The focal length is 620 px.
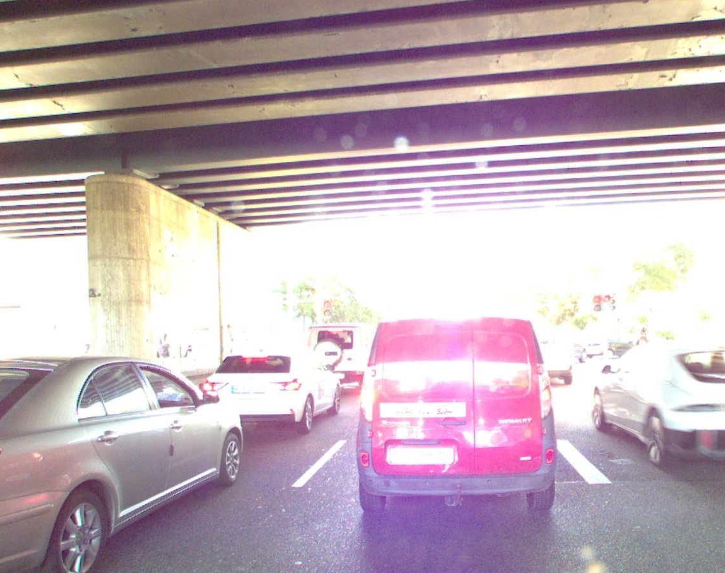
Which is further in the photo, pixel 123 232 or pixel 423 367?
pixel 123 232

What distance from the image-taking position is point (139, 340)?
13381 millimetres

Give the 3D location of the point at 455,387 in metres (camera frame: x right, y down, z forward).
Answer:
(0.80, 0.84, 5.06)

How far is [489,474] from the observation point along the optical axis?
16.2 feet

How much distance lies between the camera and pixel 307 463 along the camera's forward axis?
25.9 feet

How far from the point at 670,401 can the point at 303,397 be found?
19.0 feet

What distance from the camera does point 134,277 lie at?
13.4 m

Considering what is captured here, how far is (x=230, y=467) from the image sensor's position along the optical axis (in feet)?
22.1

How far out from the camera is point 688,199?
17163mm

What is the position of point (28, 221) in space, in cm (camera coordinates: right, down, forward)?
(-951, -175, 1998)

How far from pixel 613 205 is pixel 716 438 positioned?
1316cm

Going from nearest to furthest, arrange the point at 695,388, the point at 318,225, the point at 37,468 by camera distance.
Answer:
the point at 37,468 < the point at 695,388 < the point at 318,225

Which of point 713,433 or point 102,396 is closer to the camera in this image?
point 102,396

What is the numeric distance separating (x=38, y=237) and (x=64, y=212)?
15.8 ft

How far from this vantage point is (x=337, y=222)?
20.1m

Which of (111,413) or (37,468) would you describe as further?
(111,413)

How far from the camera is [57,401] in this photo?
419 cm

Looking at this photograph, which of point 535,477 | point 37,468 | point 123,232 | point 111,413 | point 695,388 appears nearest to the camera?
point 37,468

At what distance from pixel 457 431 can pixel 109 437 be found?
256 centimetres

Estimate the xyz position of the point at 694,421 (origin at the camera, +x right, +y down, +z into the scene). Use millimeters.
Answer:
(3463, 1380, 5925)

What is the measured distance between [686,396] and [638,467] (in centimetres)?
108

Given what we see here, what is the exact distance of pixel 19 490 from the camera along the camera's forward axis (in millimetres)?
3605

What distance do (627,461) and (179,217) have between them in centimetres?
1172
